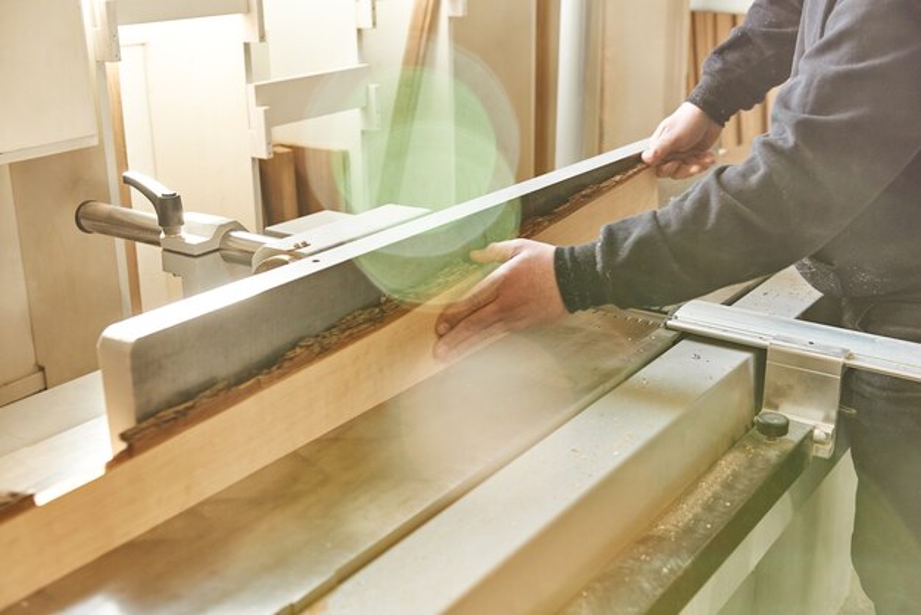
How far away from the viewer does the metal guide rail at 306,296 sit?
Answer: Around 1.78 metres.
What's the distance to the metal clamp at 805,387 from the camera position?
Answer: Its depth is about 1.94 metres.
